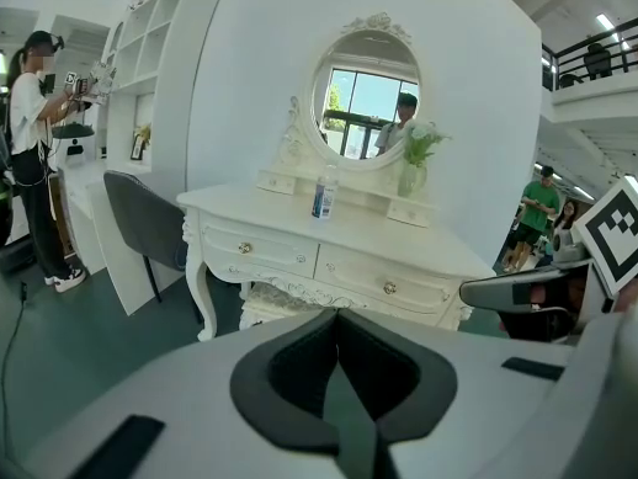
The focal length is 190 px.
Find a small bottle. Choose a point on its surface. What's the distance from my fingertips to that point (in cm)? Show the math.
Where the fingertips would meet: at (345, 306), depth ~ 11.0 cm
Small bottle: at (327, 185), depth ~ 48.7 cm
Ahead = object depth - fingertip depth = 48.7 - 11.0 = 37.7 cm
Right of the fingertips ~ -2.2 cm
Down from the fingertips ~ -14.7 cm
Straight-line distance = sqrt(ahead**2 + right**2 + down**2) = sqrt(37.7**2 + (-2.2)**2 + (-14.7)**2) = 40.5 cm
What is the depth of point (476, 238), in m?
0.805
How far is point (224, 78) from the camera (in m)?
0.766
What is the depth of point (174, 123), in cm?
78.7
